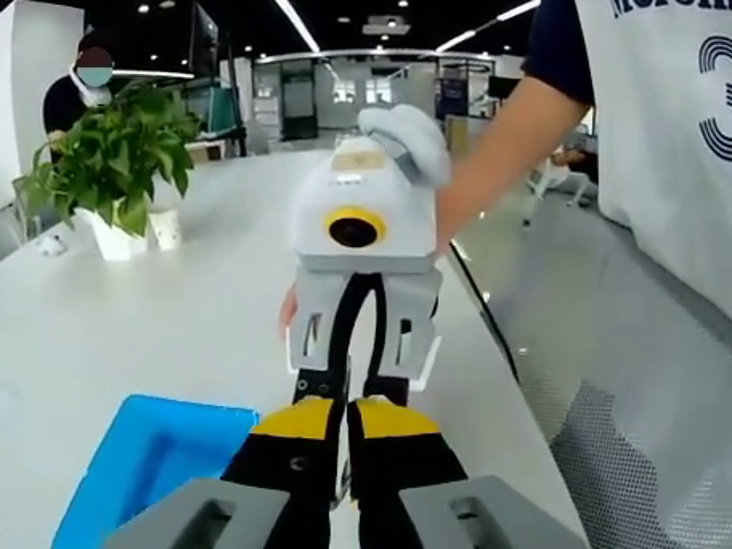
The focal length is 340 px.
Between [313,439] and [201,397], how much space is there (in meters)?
0.260

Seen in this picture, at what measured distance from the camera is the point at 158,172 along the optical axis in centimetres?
52.4

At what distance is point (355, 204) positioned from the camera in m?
0.143

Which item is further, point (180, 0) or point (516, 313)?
point (180, 0)

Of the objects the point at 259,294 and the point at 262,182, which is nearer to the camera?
the point at 259,294

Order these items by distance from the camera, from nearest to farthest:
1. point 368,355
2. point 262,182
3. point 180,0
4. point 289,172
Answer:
1. point 368,355
2. point 262,182
3. point 289,172
4. point 180,0

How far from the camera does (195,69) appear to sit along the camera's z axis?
1.208 metres

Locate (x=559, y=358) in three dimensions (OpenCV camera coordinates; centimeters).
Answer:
(19.7, 8.8, 29.7)

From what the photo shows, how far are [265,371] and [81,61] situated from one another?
4.879 ft

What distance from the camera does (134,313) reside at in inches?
15.78

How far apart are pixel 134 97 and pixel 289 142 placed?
5.116 m

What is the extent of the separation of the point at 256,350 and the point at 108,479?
0.217 meters

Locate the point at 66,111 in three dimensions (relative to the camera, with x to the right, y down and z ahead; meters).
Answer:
(-1.171, -0.620, 0.814)

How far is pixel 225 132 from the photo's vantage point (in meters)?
1.551

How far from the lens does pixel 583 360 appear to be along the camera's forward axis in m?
0.271

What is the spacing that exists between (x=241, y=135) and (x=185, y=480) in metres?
1.793

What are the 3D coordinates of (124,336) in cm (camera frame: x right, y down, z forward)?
(-31.1, 8.8, 35.5)

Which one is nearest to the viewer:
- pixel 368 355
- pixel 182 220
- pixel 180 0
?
pixel 368 355

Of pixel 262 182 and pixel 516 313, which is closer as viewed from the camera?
pixel 516 313

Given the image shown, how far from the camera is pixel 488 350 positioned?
34.6 centimetres

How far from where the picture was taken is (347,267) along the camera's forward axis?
0.186 metres

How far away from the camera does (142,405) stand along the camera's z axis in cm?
21.6
